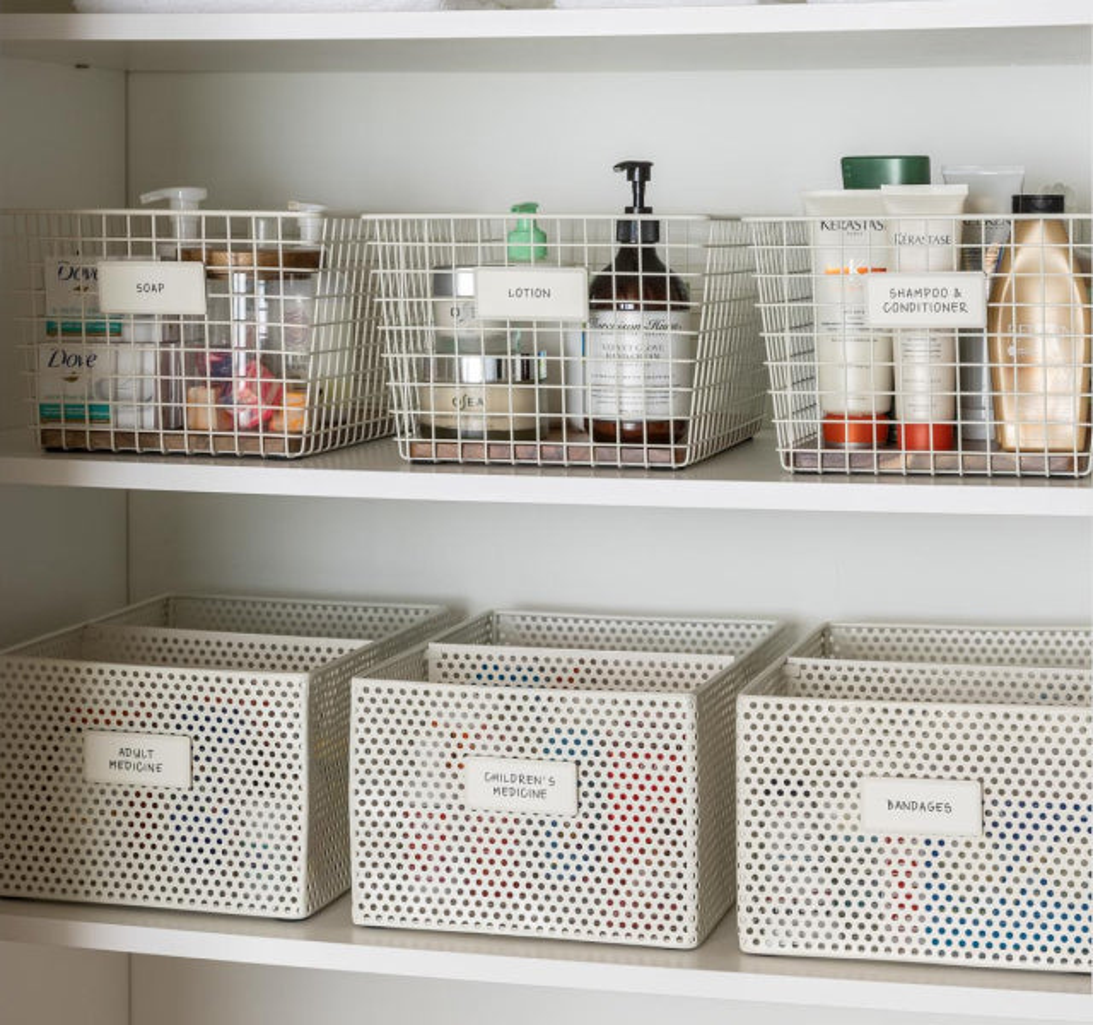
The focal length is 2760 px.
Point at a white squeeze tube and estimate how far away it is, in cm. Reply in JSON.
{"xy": [926, 345], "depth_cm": 188.9}
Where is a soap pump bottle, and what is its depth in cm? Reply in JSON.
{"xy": [637, 335], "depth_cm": 192.8}
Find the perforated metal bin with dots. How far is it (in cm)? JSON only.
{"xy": [552, 776], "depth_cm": 189.8}
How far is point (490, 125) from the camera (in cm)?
222.4
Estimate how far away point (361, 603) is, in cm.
225.7
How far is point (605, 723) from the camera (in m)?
1.90
